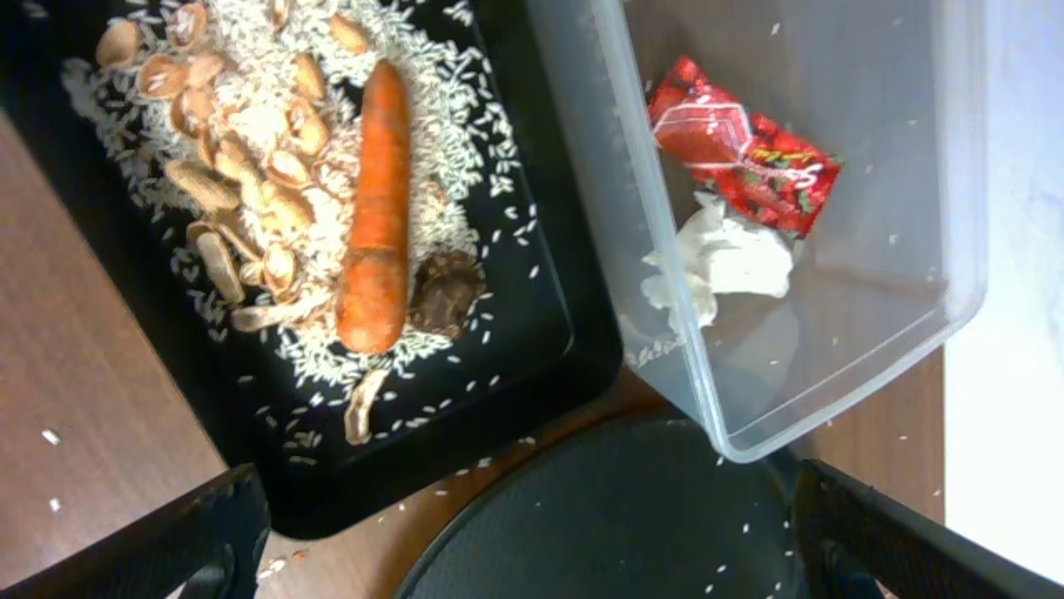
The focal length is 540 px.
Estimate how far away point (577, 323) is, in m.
0.30
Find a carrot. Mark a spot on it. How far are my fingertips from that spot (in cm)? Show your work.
Where the fingertips would meet: at (527, 492), depth: about 9.5 cm
Carrot: at (374, 210), depth: about 23.4 cm
Forward = object depth - fingertip depth = 23.4 - 9.5 = 13.9 cm
Right of the fingertips: about -6.8 cm
Down from the fingertips: about -7.3 cm
Straight-line distance = sqrt(forward^2 + right^2 + down^2) = sqrt(13.9^2 + (-6.8)^2 + (-7.3)^2) = 17.1 cm
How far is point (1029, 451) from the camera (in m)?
0.42
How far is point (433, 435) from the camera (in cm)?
28.6
